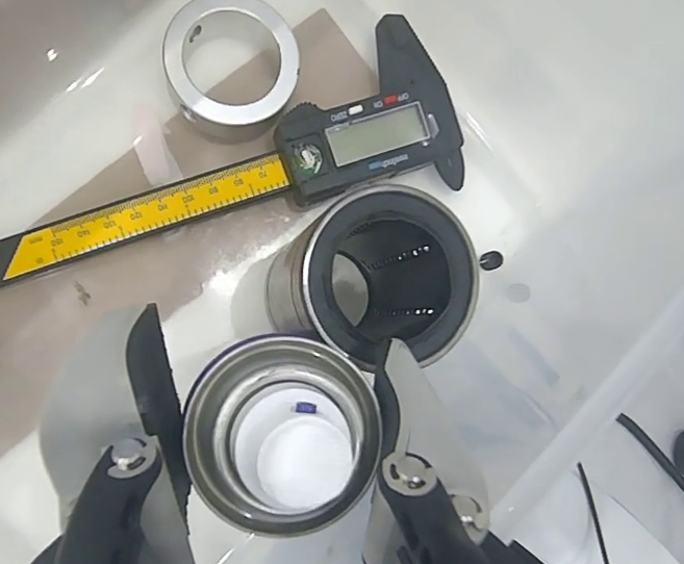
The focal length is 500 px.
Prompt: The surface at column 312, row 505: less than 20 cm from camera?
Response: yep

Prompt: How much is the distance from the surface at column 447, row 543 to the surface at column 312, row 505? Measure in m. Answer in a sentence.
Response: The surface at column 447, row 543 and the surface at column 312, row 505 are 0.037 m apart.

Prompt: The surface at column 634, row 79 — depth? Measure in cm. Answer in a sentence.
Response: The surface at column 634, row 79 has a depth from the camera of 25.4 cm.

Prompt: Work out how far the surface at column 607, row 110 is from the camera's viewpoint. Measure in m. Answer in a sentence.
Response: The distance between the lens and the surface at column 607, row 110 is 0.248 m.

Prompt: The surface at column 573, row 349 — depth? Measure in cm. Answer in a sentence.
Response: In this image, the depth of the surface at column 573, row 349 is roughly 17.3 cm.

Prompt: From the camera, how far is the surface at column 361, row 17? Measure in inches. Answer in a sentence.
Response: From where the picture was taken, the surface at column 361, row 17 is about 8.7 in away.

